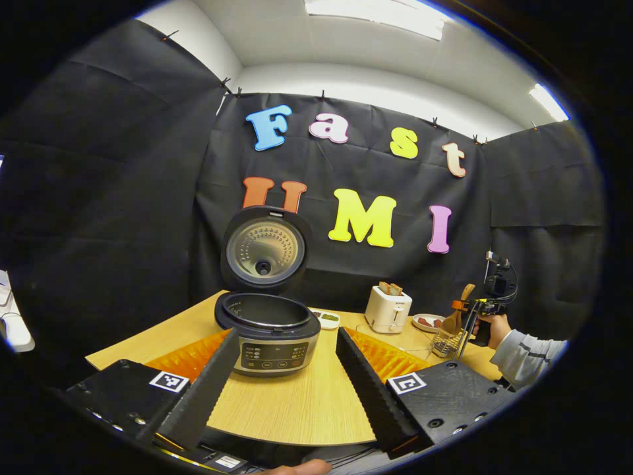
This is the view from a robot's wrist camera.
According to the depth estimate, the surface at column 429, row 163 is 98.7 centimetres from the camera.
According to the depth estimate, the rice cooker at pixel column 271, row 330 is 35.5 centimetres from the camera.
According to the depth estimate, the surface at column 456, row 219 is 93.8 centimetres from the camera.
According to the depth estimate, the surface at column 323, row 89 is 105.0 centimetres from the camera.
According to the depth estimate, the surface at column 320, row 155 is 101.0 centimetres from the camera.
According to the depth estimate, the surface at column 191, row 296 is 93.6 centimetres from the camera.
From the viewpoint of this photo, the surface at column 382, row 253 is 99.4 centimetres away.
